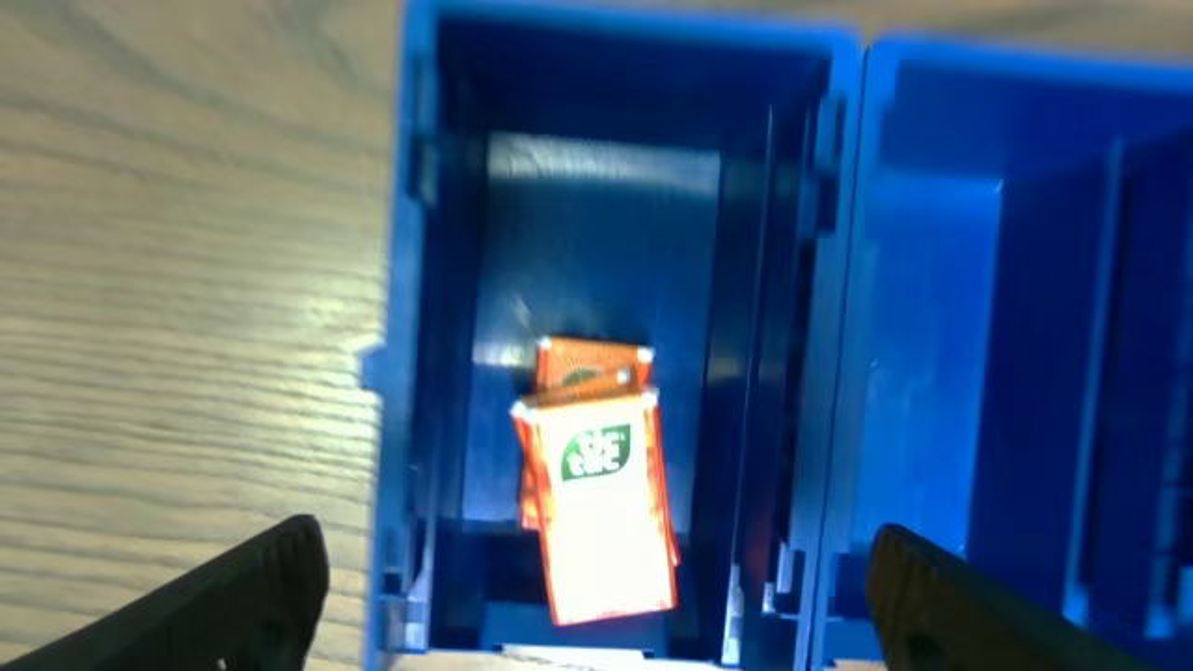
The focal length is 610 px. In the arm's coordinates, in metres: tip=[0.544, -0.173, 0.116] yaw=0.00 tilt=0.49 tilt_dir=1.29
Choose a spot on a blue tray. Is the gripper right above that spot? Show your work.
Blue tray: at (914, 327)
Spot straight below the gripper: (563, 469)
Error right in the picture ≈ 0.128 m
Error up in the picture ≈ 0.042 m
Picture right, in the arm's axes = (cos(yaw), sin(yaw)) = (cos(0.00), sin(0.00)) = (1.000, 0.000)
Picture up, in the arm's axes = (-sin(yaw), cos(yaw)) = (0.000, 1.000)
Move = error right · picture right + error up · picture up = 0.128 · (1.000, 0.000) + 0.042 · (0.000, 1.000) = (0.128, 0.042) m
New position = tip + move = (0.544, -0.173) + (0.128, 0.042) = (0.672, -0.131) m
Distance to move = √(0.128² + 0.042²) = 0.135 m
Lined up (within 0.02 m)? 0.135 ≥ 0.02, so no
